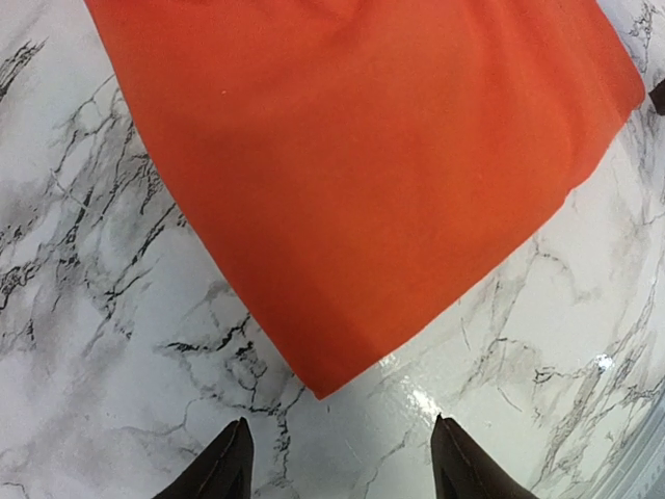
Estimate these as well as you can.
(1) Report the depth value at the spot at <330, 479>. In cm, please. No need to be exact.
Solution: Approximately 12 cm.
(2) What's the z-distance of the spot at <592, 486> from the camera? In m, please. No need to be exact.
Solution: I'd estimate 0.16 m.
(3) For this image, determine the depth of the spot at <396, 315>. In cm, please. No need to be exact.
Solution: 12 cm or so.
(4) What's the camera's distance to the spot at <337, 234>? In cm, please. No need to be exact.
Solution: 11 cm from the camera.
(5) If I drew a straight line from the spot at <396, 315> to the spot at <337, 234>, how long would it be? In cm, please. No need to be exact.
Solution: About 4 cm.
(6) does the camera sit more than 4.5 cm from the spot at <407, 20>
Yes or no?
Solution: Yes
